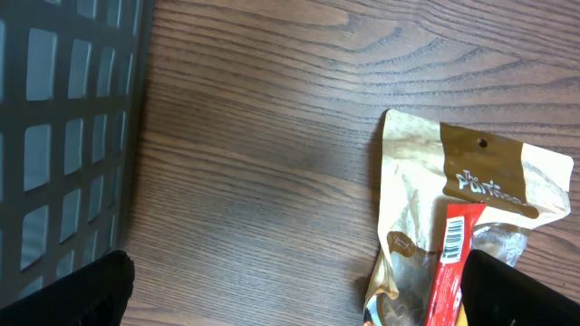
Operator: I'm trying to aim at the grey basket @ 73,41 — tell me the sideways and up/down shift.
(A) 10.4 centimeters to the left; 6.4 centimeters up (B) 10.4 centimeters to the left; 6.4 centimeters down (C) 10.4 centimeters to the right; 6.4 centimeters up (D) 10.4 centimeters to the right; 6.4 centimeters down
Robot: (A) 10.4 centimeters to the left; 6.4 centimeters up
Operator: How big is the sideways gap from the hand to the packet @ 451,164, and which way?
(A) 11.6 centimeters to the right (B) 11.6 centimeters to the left
Robot: (A) 11.6 centimeters to the right
Operator: Measured only along the gripper's pointing direction, how far away from the fingertips is the grey basket?
(A) 1.9 centimeters (B) 3.9 centimeters (C) 8.1 centimeters
Robot: (C) 8.1 centimeters
Operator: Depth estimate for the packet @ 451,164, please.
(A) 10.5 centimeters (B) 21.1 centimeters
Robot: (B) 21.1 centimeters
